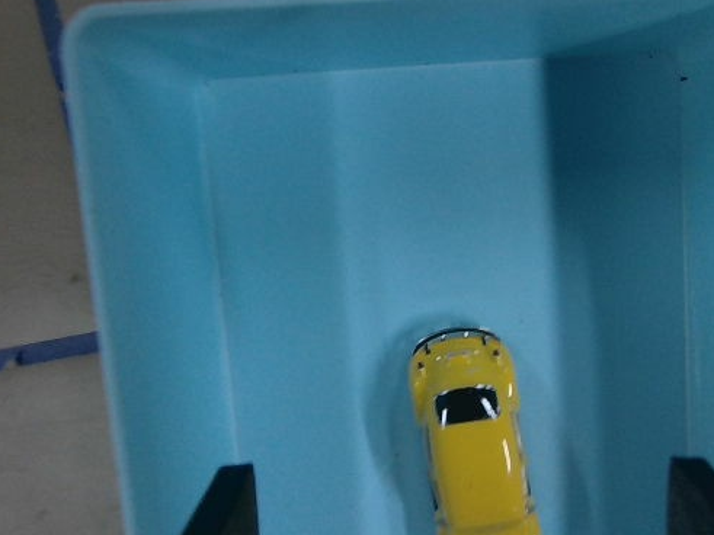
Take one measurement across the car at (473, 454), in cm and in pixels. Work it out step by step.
Real size ≈ 3.9 cm
Edges: (429, 462), (520, 446)
Size in pixels = √((520 − 429)² + (462 − 446)²) = 92 px
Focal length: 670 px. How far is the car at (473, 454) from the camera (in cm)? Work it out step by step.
Depth = focal length × real size ÷ size in pixels = 670 × 3.9 ÷ 92 = 28.4 cm
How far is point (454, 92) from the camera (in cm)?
30.8
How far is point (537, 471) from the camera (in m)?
0.327
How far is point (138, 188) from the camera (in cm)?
24.4
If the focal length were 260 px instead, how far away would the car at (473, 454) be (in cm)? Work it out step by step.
Depth = focal length × real size ÷ size in pixels = 260 × 3.9 ÷ 92 = 11.0 cm
